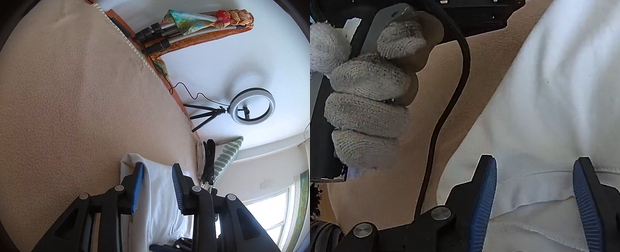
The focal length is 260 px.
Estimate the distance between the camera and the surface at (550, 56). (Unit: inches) 5.1
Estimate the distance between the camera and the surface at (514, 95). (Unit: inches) 5.4
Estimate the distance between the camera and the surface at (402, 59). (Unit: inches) 5.2
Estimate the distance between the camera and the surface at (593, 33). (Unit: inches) 4.8
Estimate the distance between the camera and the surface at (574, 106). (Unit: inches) 4.6
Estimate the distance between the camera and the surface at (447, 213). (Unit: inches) 3.3
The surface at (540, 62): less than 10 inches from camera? Yes.
